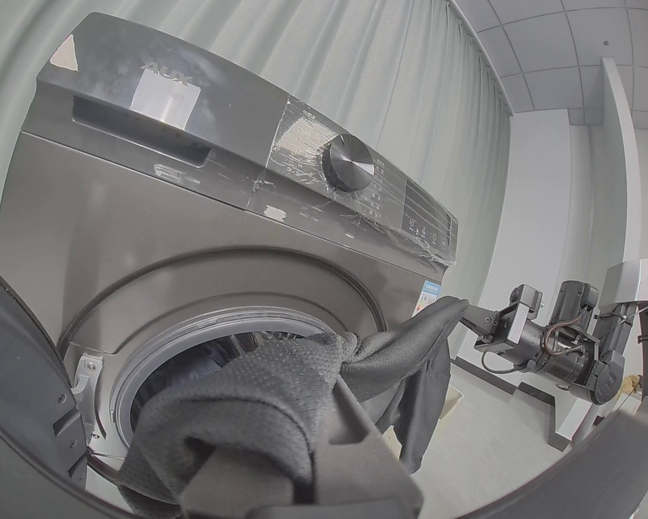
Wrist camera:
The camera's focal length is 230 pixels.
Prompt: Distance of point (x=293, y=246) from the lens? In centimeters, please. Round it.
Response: Point (x=293, y=246) sits about 22 cm away.

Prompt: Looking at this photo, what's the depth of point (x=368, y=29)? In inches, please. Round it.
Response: 31 in, roughly.

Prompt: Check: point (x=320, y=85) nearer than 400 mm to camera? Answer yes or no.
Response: No.

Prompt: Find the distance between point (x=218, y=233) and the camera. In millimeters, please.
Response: Estimated at 180 mm.

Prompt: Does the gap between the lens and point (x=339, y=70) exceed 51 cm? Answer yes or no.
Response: Yes.

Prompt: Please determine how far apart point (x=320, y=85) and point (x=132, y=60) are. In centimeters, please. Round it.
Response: I get 82 cm.

